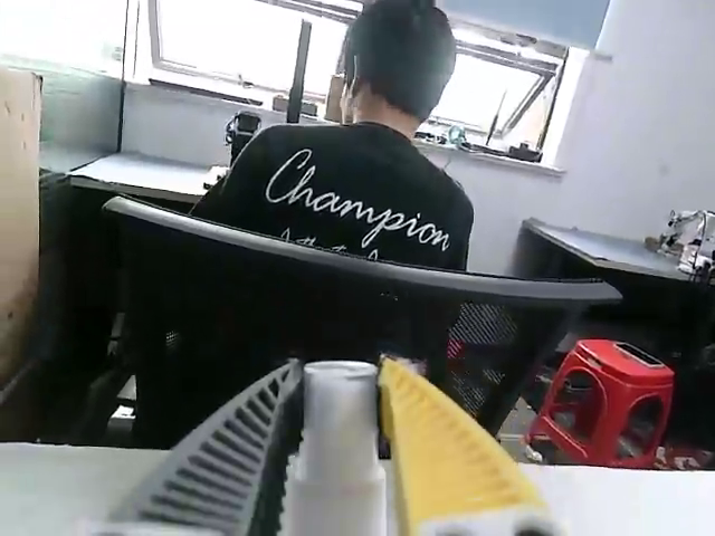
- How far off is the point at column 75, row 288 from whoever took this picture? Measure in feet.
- 3.6 ft
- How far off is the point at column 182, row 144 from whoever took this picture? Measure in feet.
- 4.9 ft
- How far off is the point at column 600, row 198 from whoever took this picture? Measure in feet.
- 5.9 ft
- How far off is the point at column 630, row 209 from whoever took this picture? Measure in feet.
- 6.0 ft
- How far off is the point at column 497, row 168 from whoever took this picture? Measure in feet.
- 5.6 ft
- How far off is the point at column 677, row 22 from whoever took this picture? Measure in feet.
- 5.5 ft
